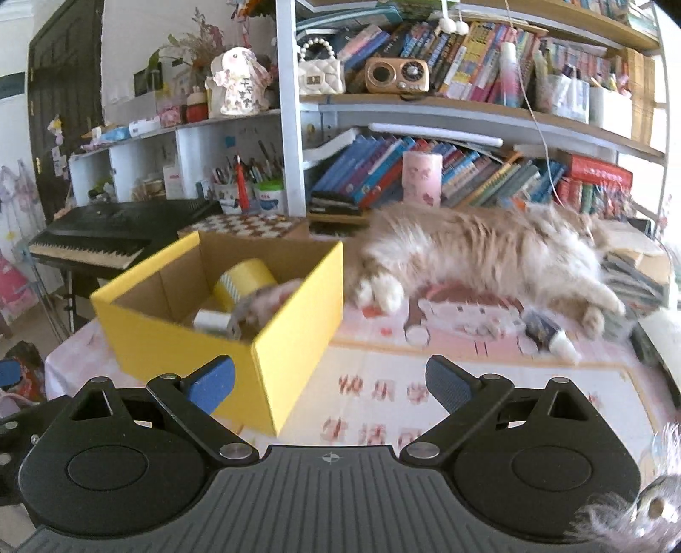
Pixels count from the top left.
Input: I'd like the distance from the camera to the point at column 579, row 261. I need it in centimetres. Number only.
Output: 41.6
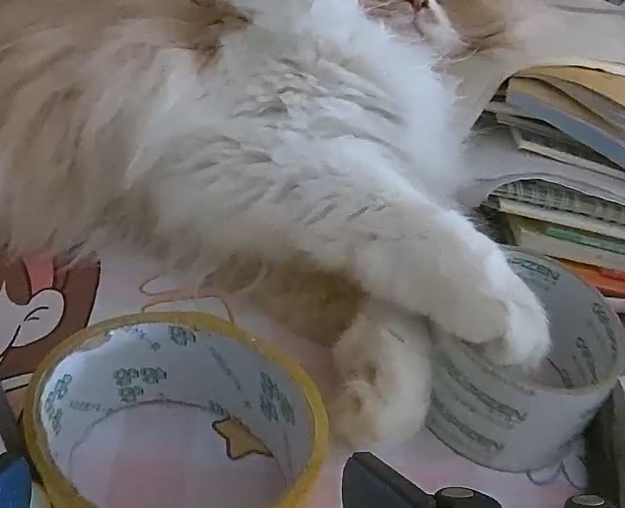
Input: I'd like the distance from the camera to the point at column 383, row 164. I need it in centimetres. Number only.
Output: 23.3
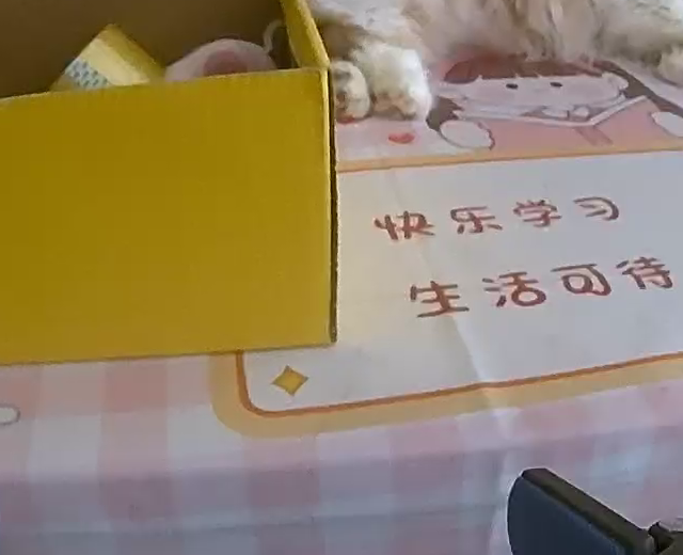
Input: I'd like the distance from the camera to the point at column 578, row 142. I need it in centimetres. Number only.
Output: 48.9
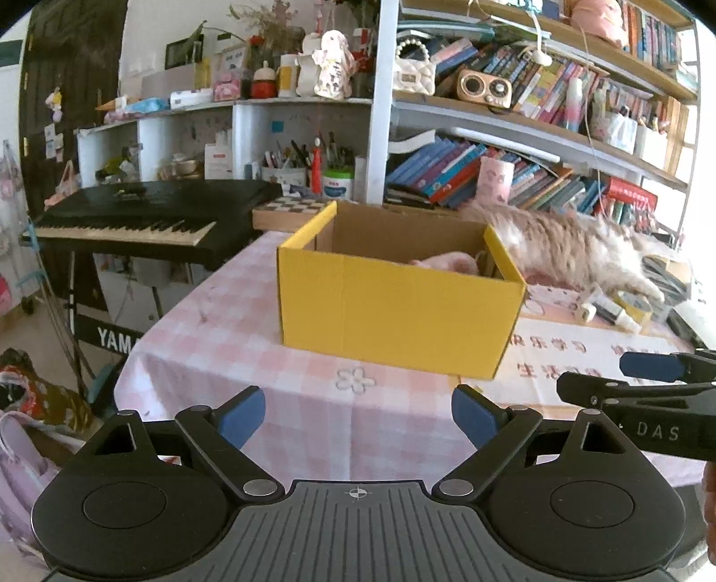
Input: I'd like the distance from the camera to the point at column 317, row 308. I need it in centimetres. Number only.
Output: 32.6
